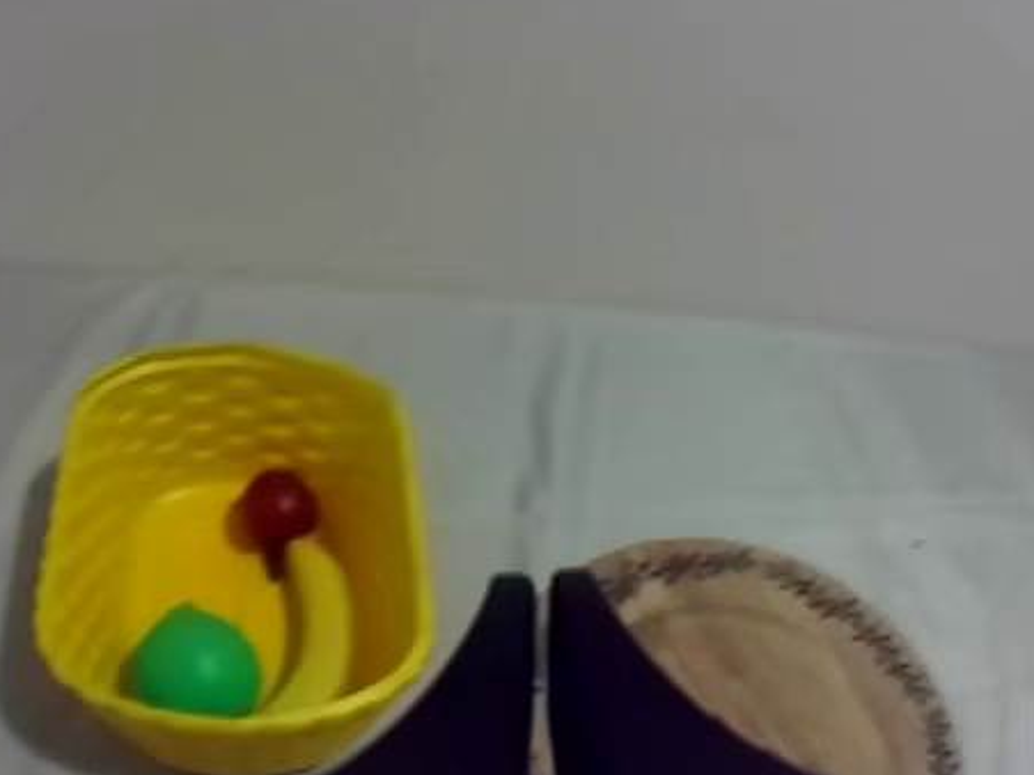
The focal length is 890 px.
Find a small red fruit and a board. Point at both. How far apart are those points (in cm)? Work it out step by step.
Small red fruit: at (283, 505), depth: about 53.1 cm
Board: at (764, 659), depth: about 58.1 cm
Difference in the image plane: about 33.6 cm
Depth difference = 58.1 - 53.1 = 5.0 cm
Distance = sqrt(difference in the image plane^2 + depth difference^2) = sqrt(33.6^2 + 5.0^2) = 34.0 cm
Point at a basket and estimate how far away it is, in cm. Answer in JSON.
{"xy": [223, 374], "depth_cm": 52.6}
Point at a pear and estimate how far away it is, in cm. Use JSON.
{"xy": [193, 659], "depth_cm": 42.2}
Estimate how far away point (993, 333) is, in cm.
88.5
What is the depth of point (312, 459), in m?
0.57
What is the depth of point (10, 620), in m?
0.47
